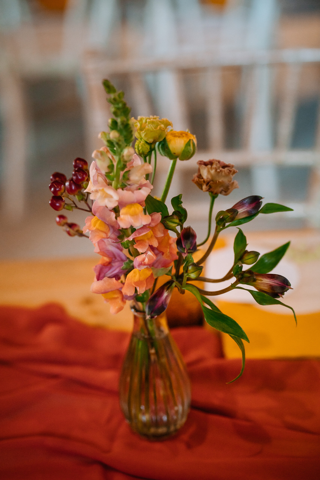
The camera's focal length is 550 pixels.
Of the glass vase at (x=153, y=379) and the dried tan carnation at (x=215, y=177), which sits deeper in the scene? the glass vase
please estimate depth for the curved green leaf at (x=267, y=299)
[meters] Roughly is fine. 0.48 meters
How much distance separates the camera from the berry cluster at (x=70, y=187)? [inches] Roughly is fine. 19 inches
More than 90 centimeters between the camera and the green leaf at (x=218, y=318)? no
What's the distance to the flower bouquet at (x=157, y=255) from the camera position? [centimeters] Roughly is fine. 49 centimeters
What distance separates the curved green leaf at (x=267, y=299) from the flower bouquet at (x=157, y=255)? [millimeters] 103 millimeters
